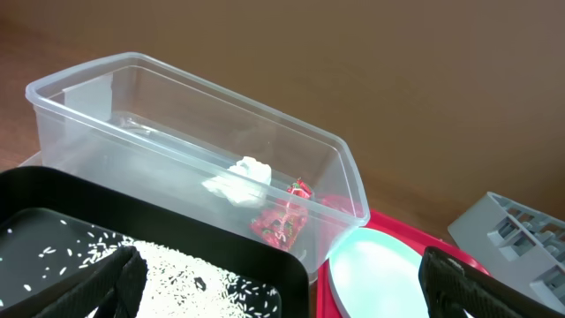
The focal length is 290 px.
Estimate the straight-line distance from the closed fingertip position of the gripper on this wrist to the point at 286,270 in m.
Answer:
0.196

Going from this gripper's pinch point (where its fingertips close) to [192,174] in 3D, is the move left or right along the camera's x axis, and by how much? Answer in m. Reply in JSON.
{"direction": "left", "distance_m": 0.076}

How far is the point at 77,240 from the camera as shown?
0.808 feet

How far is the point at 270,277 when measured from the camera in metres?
0.285

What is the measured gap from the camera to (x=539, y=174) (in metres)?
0.643

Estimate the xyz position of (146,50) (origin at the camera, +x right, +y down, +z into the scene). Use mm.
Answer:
(-266, -211, 551)

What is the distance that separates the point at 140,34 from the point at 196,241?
453mm

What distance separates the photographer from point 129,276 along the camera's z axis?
0.086 m

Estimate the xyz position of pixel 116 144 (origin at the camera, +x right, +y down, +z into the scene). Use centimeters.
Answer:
(-13.7, -1.3, 23.5)

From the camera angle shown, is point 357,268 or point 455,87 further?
point 455,87

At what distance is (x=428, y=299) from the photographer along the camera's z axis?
9.0 cm

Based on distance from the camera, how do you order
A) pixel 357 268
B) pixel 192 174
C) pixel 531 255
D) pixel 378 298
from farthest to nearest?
1. pixel 531 255
2. pixel 357 268
3. pixel 378 298
4. pixel 192 174

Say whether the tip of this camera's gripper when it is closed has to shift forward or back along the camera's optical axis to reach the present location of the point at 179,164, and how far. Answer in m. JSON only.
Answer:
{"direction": "forward", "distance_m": 0.145}

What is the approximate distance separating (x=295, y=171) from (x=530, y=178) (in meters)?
0.584

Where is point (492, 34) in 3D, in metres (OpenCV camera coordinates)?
(0.377, -0.227, 0.512)

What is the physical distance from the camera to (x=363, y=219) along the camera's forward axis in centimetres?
26.1

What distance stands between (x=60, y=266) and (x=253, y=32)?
45.7 cm

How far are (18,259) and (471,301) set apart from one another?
291mm

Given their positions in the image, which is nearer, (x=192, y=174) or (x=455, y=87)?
(x=192, y=174)

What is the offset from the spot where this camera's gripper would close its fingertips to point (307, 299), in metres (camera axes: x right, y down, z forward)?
(0.022, 0.084, 0.147)

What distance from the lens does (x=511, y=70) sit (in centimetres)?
53.9

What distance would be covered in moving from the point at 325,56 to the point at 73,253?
483mm

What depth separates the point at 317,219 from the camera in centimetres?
26.0

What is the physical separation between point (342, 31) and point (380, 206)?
12.85 inches

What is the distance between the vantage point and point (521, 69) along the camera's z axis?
53.8cm

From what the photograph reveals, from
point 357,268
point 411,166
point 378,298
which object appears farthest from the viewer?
point 411,166

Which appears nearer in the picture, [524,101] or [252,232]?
[252,232]
